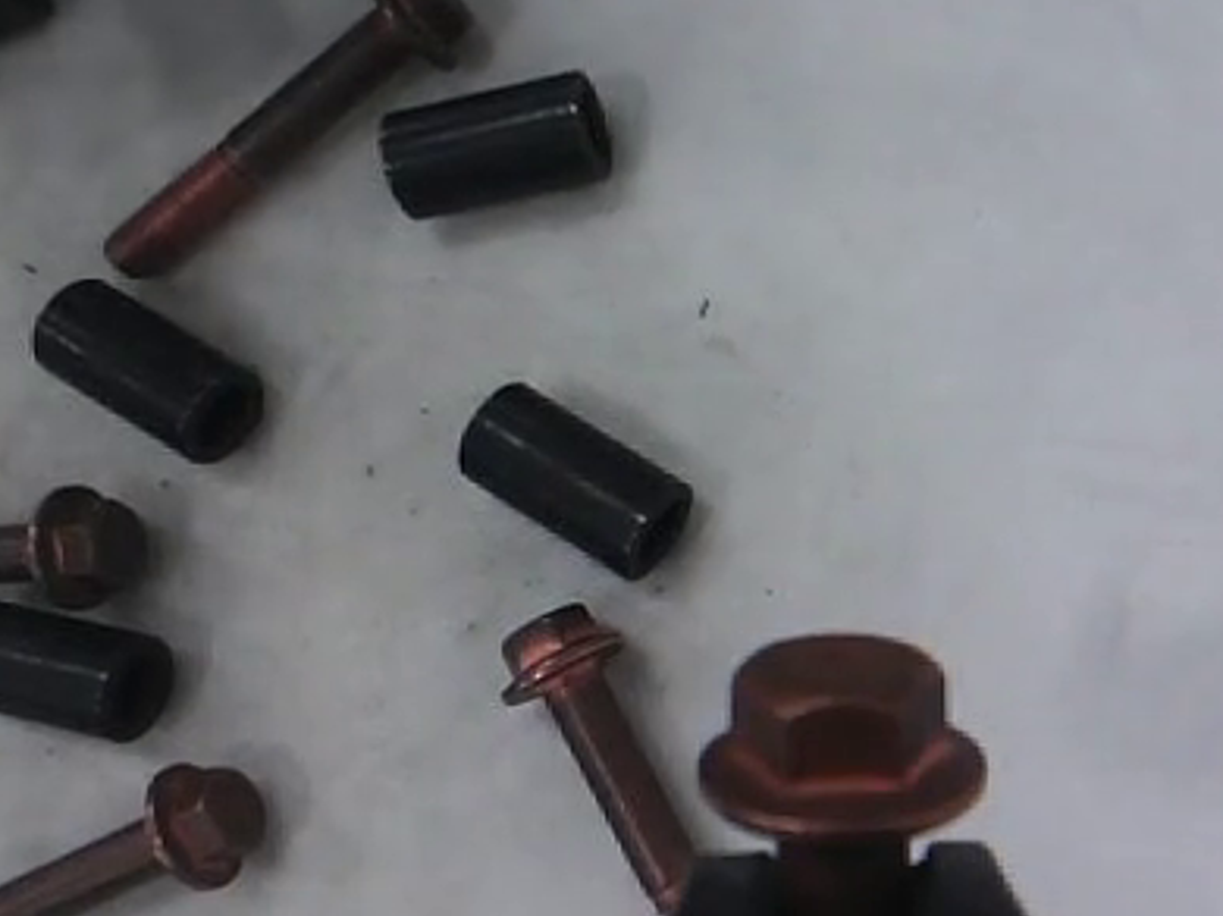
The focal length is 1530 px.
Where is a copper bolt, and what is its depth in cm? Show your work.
Location: (556, 657)
Endpoints: (530, 624), (691, 844)
Apparent size = sqrt((691 - 530)**2 + (844 - 624)**2) = 273 px
Physical size ~ 4.2 cm
Distance = focal length * physical size / apparent size = 1530 * 4.2 / 273 = 23.5 cm
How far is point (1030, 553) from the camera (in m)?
0.235
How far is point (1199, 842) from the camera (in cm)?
22.5
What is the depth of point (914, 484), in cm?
24.0
